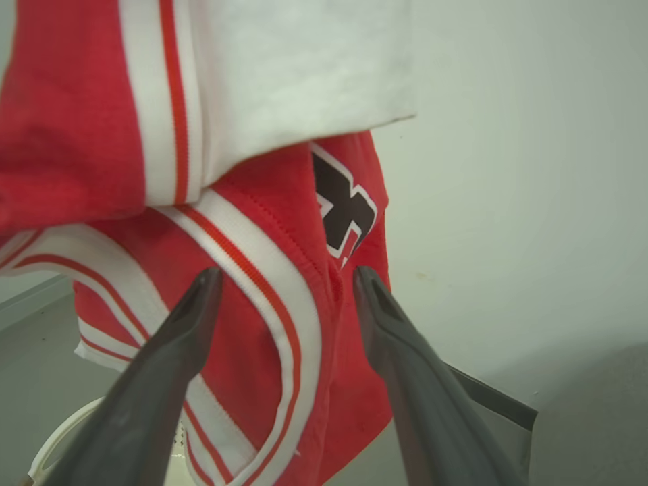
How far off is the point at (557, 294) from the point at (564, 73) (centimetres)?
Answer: 28.2 cm
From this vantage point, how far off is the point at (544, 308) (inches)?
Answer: 19.5 in
